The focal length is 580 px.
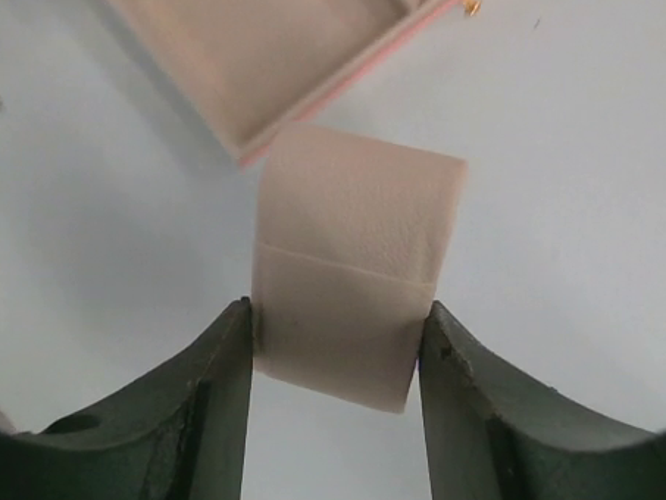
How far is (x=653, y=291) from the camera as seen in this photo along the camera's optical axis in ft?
0.845

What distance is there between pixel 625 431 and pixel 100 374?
0.270 metres

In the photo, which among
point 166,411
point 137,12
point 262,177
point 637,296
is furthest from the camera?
point 637,296

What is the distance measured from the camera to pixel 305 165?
133 mm

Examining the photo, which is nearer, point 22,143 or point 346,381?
point 346,381

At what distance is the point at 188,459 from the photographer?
0.272ft

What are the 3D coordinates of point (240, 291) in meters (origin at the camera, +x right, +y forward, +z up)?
(-0.044, 0.273, -0.020)

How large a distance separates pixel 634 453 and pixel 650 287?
9.72 inches

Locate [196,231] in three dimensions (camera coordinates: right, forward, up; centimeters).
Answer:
(-6.4, 26.9, 0.9)

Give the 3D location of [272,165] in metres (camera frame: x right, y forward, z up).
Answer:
(-0.014, 0.134, 0.020)

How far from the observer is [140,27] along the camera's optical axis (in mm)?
229

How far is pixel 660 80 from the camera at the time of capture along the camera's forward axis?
0.779 feet

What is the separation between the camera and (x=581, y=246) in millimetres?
256

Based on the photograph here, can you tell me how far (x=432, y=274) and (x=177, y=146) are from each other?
16.7cm

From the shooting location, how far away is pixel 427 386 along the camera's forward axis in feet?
0.442

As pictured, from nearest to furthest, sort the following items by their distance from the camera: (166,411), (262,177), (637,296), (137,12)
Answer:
1. (166,411)
2. (262,177)
3. (137,12)
4. (637,296)

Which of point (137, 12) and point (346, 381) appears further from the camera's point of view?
point (137, 12)

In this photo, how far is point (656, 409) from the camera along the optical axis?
270 millimetres

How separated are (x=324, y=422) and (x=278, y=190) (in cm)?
18.1

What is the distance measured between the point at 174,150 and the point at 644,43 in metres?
0.208

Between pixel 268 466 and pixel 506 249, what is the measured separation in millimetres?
161

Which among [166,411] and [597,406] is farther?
[597,406]

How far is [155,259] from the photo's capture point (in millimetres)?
273
